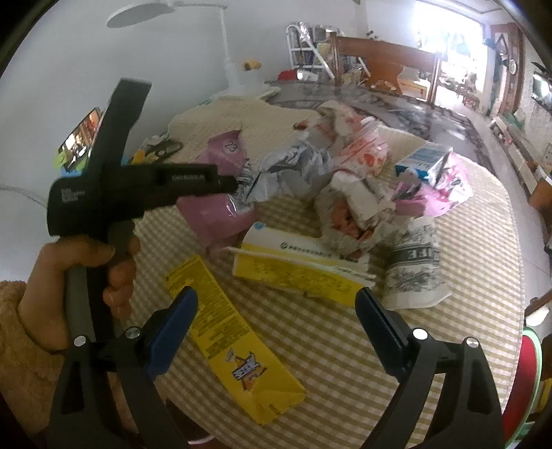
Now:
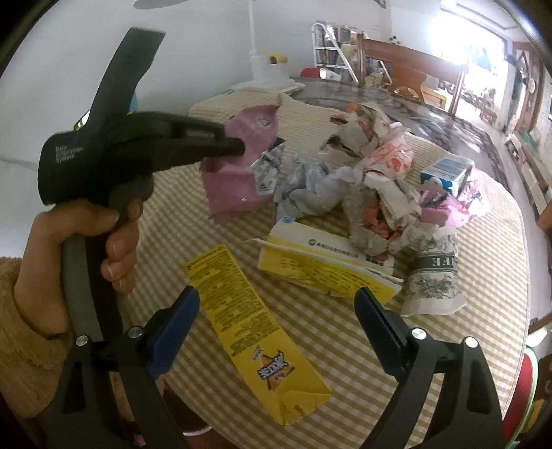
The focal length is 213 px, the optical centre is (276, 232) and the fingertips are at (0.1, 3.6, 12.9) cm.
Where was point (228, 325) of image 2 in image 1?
[203, 330]
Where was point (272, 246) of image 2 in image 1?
[245, 253]
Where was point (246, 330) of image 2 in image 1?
[220, 334]
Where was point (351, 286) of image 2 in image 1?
[323, 285]
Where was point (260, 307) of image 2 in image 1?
[232, 312]
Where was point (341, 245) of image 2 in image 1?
[314, 246]
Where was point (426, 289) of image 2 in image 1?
[402, 283]
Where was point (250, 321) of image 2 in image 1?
[222, 325]
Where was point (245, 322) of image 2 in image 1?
[218, 326]
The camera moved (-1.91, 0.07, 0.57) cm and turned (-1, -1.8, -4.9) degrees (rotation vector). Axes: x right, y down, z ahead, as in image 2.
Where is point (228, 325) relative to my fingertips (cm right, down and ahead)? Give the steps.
Same point in image 1: (203, 330)
Lens distortion: too large to triangulate
Depth by eye: about 11.7 cm
Right of the camera: about -2.9 cm
Down from the camera: about 5.6 cm
Offset = (right, down, depth) - fingertips = (-2.9, 5.6, 11.7) - (0.1, 3.6, 12.9) = (-3.0, 2.0, -1.2) cm
Between the fingers? maybe
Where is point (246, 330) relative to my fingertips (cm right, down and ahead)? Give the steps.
Same point in image 1: (220, 334)
Lens distortion: too large to triangulate
Depth by eye: about 11.3 cm
Right of the camera: about -1.7 cm
Down from the camera: about 5.6 cm
Offset = (right, down, depth) - fingertips = (-1.7, 5.6, 11.3) - (0.1, 3.6, 12.9) = (-1.8, 2.0, -1.6) cm
Between the fingers? maybe
